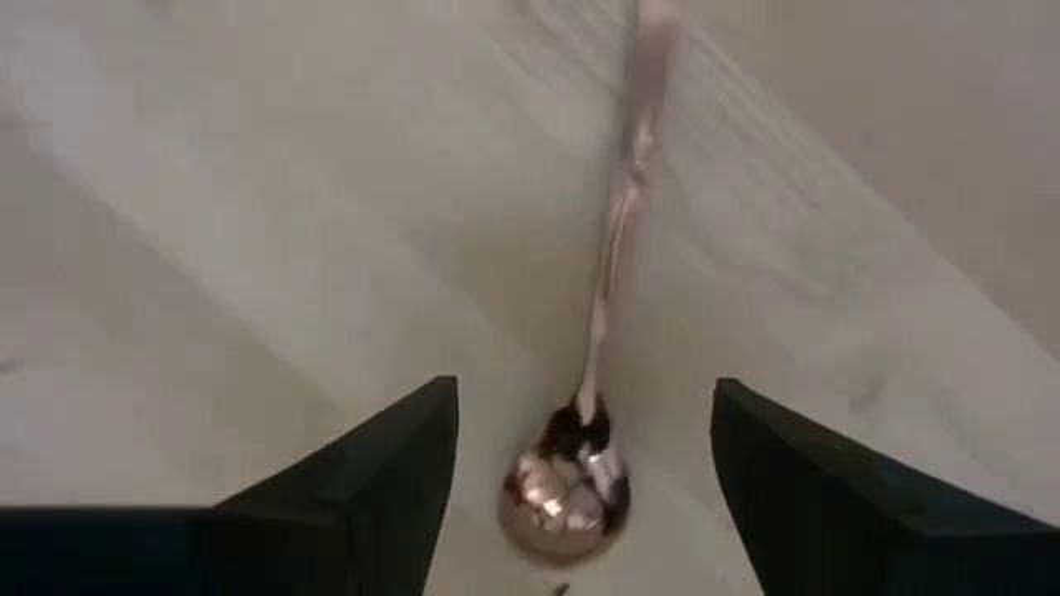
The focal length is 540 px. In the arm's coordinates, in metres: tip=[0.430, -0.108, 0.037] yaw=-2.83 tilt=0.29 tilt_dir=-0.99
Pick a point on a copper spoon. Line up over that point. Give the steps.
Copper spoon: pixel (578, 447)
Spot straight below the gripper: (579, 355)
Offset right in the image ≈ 0.000 m
Offset up in the image ≈ -0.026 m
Image right, in the arm's axes = (cos(yaw), sin(yaw)) = (cos(-2.83), sin(-2.83)) = (-0.952, -0.307)
Image up, in the arm's axes = (-sin(yaw), cos(yaw)) = (0.307, -0.952)
Move = offset right × image right + offset up × image up = 0.000 × (-0.952, -0.307) + (-0.026) × (0.307, -0.952) = (-0.008, 0.025) m
New position = tip + move = (0.430, -0.108) + (-0.008, 0.025) = (0.422, -0.083) m
Distance to move = √((-0.008)² + 0.025²) = 0.026 m
Already lined up (within 0.02 m)? 0.026 ≥ 0.02, so no
